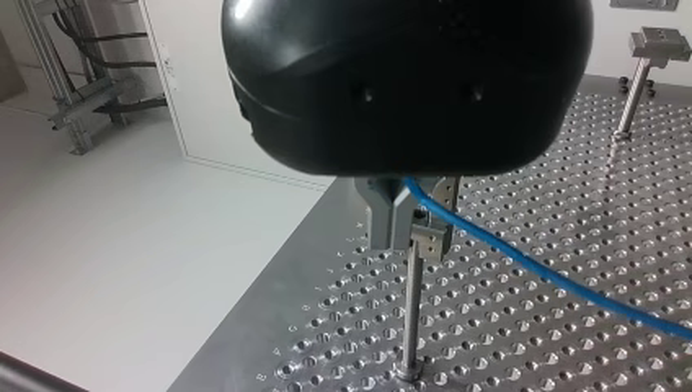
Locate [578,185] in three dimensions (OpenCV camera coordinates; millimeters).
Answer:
(213, -20, 464)

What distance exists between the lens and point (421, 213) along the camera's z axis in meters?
0.241

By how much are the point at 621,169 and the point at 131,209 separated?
1479 millimetres

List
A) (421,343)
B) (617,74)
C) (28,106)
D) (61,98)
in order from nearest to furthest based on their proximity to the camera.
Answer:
(421,343), (617,74), (61,98), (28,106)

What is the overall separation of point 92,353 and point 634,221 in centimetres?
118.0

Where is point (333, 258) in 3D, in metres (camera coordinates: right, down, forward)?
(-0.013, 0.042, 0.395)

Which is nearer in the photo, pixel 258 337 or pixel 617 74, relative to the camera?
pixel 258 337

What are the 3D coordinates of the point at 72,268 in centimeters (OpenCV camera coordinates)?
(-77.9, 17.4, 140.1)

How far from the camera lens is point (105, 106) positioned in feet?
6.394

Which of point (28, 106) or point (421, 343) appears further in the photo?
point (28, 106)

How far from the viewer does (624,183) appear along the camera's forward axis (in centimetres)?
46.4

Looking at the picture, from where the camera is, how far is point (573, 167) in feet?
1.604

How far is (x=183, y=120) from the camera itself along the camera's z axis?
170.5 centimetres

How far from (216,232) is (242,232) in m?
0.079

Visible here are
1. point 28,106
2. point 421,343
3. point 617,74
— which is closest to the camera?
point 421,343

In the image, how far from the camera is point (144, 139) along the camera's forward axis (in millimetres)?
1956

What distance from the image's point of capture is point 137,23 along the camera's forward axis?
180.4 centimetres

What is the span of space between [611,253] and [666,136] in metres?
0.222

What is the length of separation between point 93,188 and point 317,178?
77.2 centimetres

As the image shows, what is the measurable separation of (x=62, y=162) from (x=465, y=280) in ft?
6.187

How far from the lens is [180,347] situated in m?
1.173

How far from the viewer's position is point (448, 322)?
13.41 inches

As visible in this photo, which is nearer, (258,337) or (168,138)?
(258,337)
